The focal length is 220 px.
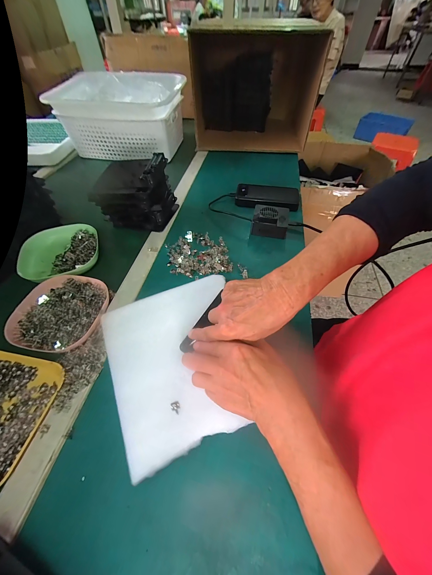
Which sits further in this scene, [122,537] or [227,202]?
[227,202]

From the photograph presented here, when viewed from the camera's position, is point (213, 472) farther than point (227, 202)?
No

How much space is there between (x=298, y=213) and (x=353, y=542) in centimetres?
54.4

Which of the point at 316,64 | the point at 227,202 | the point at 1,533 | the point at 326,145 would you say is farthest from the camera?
the point at 326,145

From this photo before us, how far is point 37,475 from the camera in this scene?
24.4cm

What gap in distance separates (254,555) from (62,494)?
204 millimetres

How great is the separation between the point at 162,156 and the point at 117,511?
0.567m

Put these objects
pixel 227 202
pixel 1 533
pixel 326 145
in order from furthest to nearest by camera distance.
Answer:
1. pixel 326 145
2. pixel 227 202
3. pixel 1 533

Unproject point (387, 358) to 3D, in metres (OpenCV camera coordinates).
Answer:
(0.162, 0.068, 0.210)

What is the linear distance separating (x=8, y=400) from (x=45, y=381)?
4.4cm

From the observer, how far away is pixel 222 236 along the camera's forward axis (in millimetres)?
484

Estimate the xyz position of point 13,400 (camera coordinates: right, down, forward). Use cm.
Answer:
(-27.0, 15.1, 29.5)

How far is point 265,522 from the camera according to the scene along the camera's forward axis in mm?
225

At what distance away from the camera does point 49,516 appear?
225 millimetres

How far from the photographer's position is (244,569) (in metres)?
0.205

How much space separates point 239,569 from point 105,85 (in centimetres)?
108.0

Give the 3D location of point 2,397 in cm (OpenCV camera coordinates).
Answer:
(-28.6, 14.7, 29.7)

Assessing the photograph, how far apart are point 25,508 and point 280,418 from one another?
278 millimetres

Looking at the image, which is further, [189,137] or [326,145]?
[326,145]

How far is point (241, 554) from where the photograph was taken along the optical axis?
21.1 centimetres

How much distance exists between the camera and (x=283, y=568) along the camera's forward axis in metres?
0.205

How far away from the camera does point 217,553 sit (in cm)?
21.2

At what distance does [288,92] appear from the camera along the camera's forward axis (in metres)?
0.851
